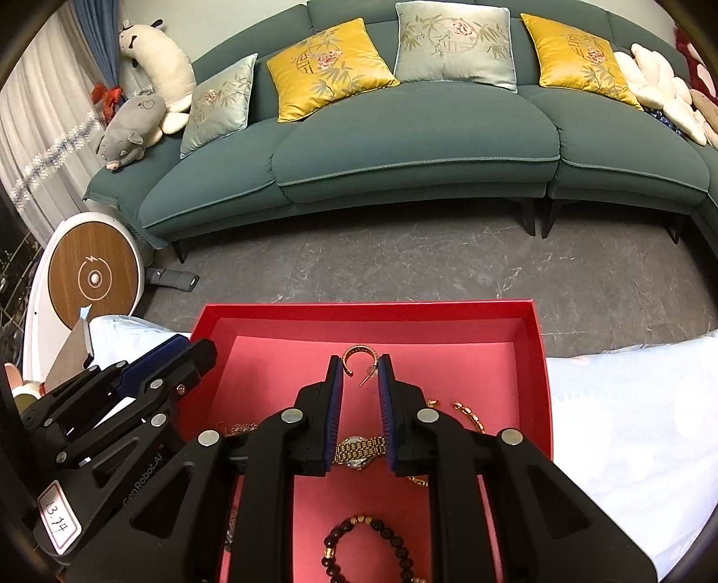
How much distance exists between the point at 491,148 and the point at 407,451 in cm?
59.7

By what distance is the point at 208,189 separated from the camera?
2.274 feet

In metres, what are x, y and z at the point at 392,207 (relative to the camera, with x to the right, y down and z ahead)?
(0.117, -0.295, 0.946)

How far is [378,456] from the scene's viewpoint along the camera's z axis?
0.149 metres

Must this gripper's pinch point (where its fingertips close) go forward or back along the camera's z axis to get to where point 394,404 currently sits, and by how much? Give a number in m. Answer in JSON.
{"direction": "back", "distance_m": 0.046}

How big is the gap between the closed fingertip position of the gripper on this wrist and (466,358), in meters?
0.085

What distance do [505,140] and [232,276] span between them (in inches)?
37.66

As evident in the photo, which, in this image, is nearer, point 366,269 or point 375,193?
point 375,193

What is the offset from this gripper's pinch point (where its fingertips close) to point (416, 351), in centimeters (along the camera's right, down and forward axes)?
(3.9, 0.6, 5.8)

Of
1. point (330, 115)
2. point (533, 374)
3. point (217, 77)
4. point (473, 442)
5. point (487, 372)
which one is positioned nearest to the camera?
point (473, 442)

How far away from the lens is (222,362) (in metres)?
0.215

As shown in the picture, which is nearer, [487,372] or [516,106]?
[487,372]

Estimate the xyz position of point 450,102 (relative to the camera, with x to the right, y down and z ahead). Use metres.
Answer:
(0.225, -0.463, 0.537)

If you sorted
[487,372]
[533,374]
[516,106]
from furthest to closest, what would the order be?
[516,106] > [487,372] > [533,374]

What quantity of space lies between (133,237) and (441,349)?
1288mm

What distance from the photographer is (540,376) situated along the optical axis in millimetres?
114

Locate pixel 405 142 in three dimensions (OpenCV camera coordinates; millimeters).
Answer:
(98, -316, 522)

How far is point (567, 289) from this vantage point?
1.877 ft

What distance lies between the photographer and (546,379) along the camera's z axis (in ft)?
0.353

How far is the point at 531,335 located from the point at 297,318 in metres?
0.152

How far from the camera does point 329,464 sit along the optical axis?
6.5 centimetres

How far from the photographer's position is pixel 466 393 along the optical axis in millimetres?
159

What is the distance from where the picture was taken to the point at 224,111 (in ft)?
2.665

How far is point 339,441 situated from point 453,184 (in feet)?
1.957

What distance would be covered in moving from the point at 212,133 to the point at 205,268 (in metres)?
0.570

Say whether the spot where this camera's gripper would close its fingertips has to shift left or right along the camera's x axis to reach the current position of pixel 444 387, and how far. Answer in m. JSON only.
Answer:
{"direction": "right", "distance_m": 0.054}

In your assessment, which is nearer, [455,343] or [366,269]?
[455,343]
